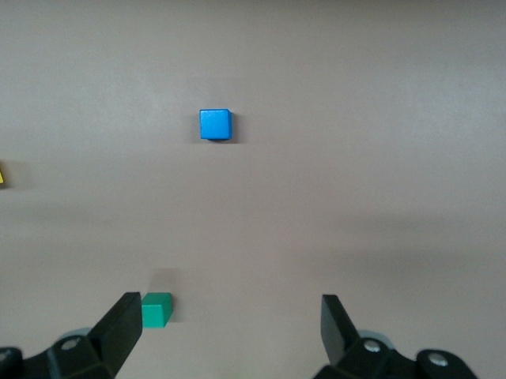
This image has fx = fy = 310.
Question: Looking at this frame, how far are the fingertips from the blue cube at (216, 125)? Tell me briefly.
Answer: Estimated at 40.0 cm.

